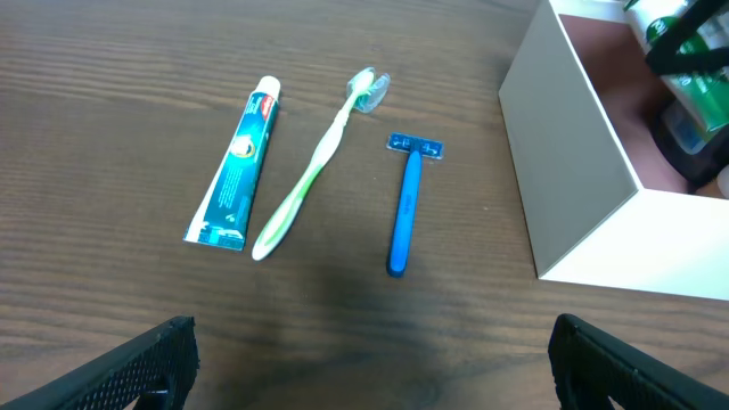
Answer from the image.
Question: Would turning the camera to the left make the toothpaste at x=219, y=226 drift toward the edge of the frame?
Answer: no

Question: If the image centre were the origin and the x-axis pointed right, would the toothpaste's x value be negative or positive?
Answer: negative

